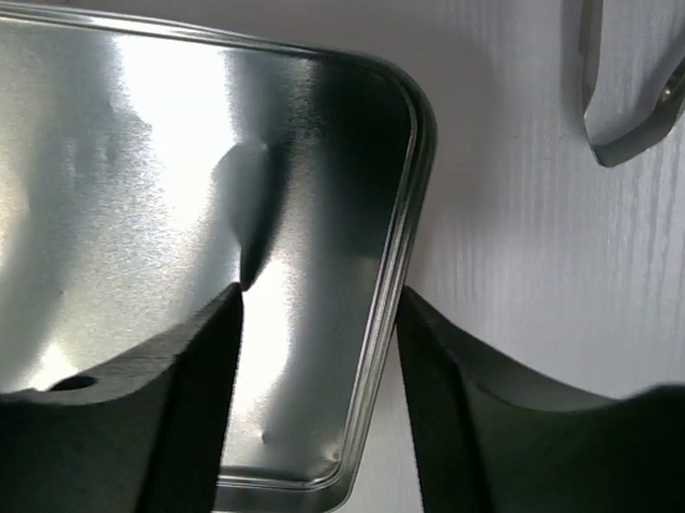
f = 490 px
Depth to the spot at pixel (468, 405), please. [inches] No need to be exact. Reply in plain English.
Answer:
Roughly 3 inches from the viewpoint.
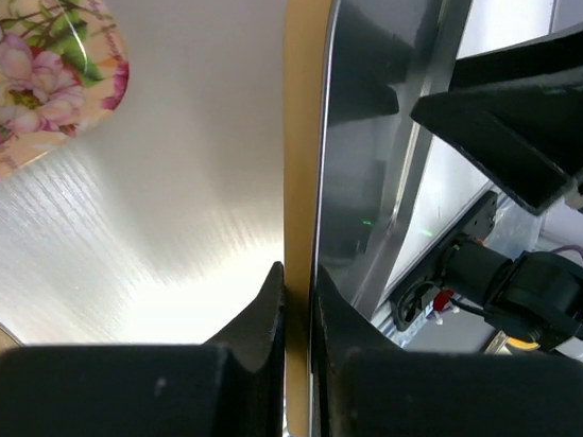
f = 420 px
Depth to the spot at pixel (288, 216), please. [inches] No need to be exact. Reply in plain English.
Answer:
Roughly 4 inches from the viewpoint.
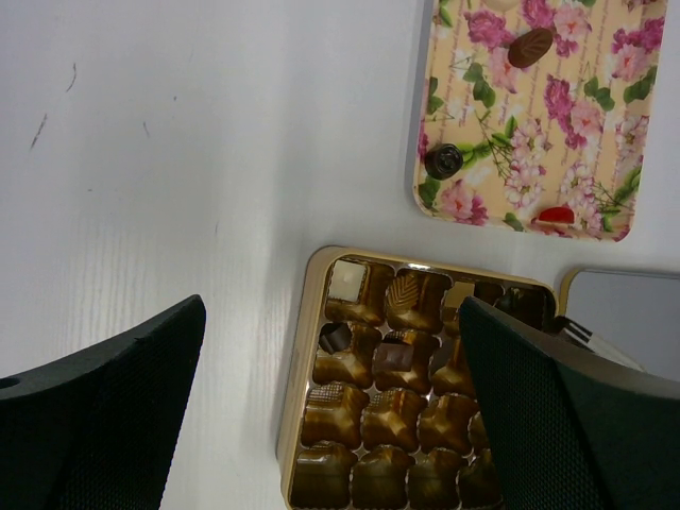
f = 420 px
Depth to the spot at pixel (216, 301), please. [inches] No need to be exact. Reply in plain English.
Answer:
Roughly 12 inches from the viewpoint.
